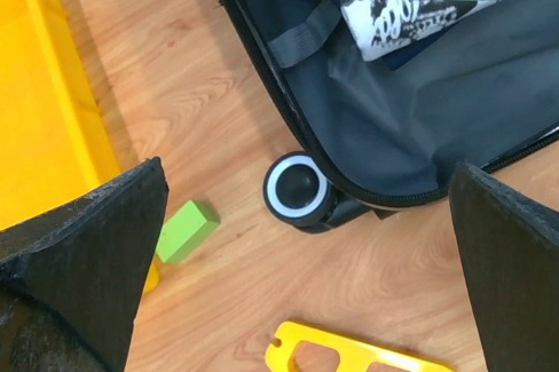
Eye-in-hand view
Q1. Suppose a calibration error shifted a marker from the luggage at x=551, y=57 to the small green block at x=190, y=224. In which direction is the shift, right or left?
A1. left

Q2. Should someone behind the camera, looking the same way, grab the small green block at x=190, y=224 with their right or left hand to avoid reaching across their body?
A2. left

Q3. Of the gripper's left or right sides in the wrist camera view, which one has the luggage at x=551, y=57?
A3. right

